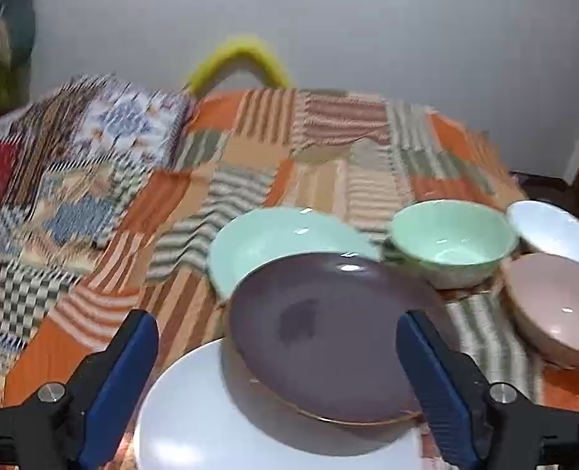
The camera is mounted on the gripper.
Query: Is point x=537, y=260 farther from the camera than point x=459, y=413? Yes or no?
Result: yes
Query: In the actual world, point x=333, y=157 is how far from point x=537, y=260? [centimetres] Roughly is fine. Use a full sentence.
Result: The distance of point x=333, y=157 from point x=537, y=260 is about 38 cm.
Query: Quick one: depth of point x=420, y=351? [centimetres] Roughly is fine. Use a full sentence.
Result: The camera sees point x=420, y=351 at a depth of 10 cm.
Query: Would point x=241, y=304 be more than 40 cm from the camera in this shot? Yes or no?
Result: no
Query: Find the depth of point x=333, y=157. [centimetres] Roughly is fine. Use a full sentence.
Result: Seen from the camera, point x=333, y=157 lies at a depth of 64 cm.
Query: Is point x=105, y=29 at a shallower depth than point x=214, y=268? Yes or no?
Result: no
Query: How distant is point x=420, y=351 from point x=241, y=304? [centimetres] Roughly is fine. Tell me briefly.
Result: Straight-line distance, point x=241, y=304 to point x=420, y=351: 23 cm.
